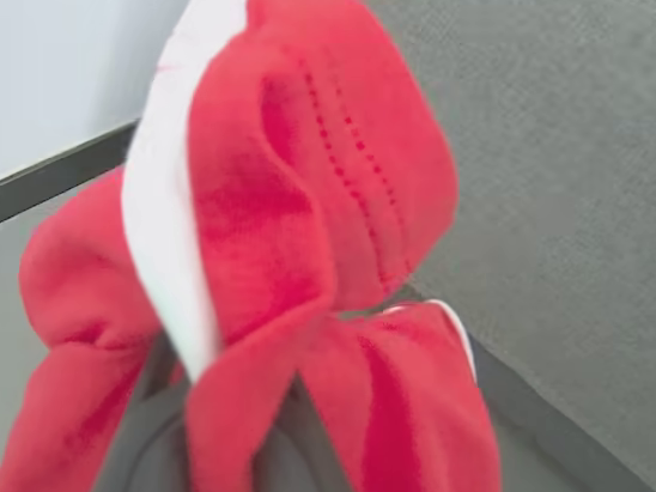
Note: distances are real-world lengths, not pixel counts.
distance pixel (x=654, y=417) to pixel (x=1, y=322) ... 43.7 centimetres
pixel (x=1, y=322) or pixel (x=527, y=97) farther away ... Pixel (x=1, y=322)
pixel (x=654, y=417) camera range ... 35.9 centimetres
shallower of pixel (x=508, y=17) and pixel (x=30, y=66) ... Pixel (x=508, y=17)
